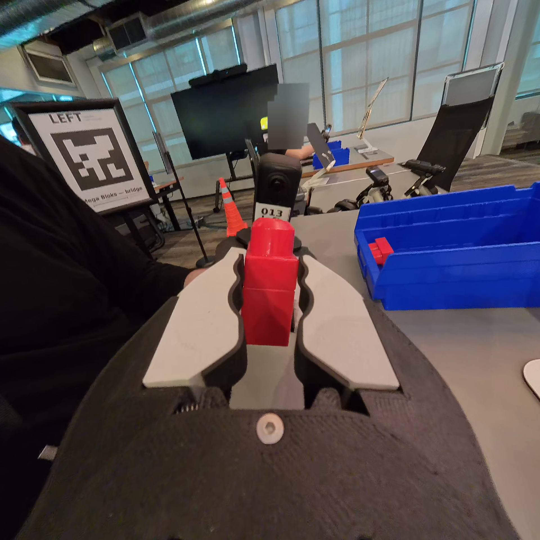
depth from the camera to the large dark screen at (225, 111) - 3.51 metres
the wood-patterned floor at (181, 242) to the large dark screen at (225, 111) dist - 2.18 metres
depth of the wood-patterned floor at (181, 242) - 3.13 metres
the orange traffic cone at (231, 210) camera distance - 2.86 metres
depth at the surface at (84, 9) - 2.78 metres
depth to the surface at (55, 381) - 0.21 metres
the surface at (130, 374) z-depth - 0.06 metres
